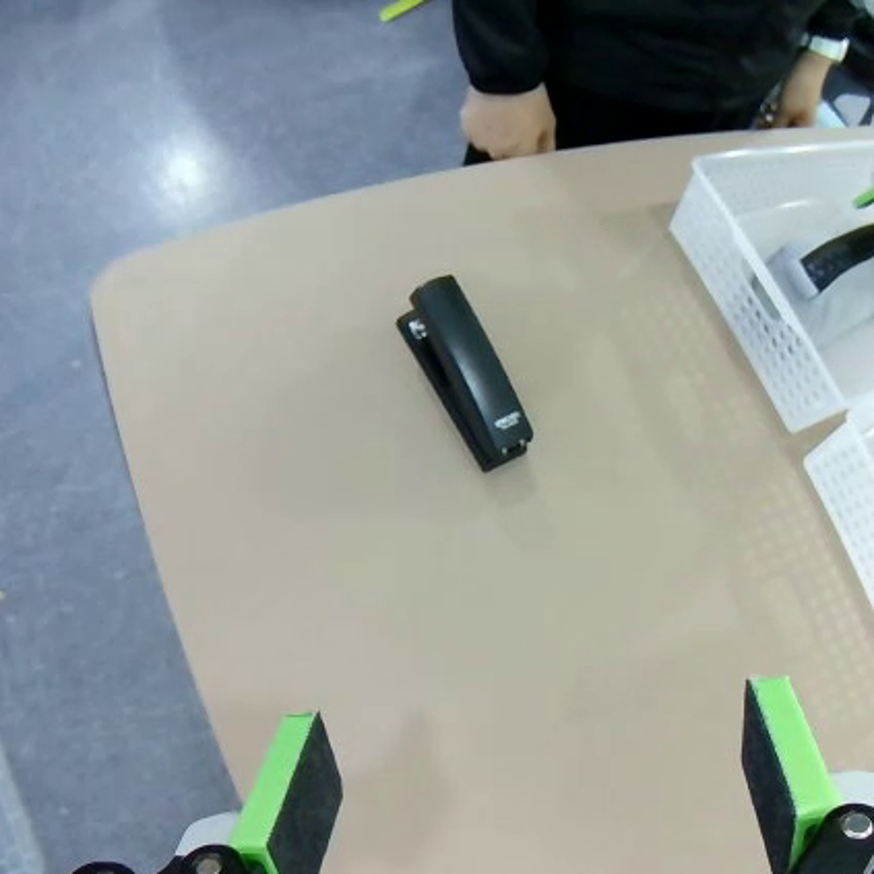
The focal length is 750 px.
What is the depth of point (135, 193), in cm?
153.6
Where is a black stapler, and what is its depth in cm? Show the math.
Location: (441, 327)
Endpoints: (417, 287), (513, 456)
Apparent size = √((513 − 417)² + (456 − 287)²) = 194 px
Physical size ≈ 11.7 cm
Distance = focal length × physical size / apparent size = 750 × 11.7 / 194 = 45.2 cm
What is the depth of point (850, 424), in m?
0.445
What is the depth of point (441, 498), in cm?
45.9
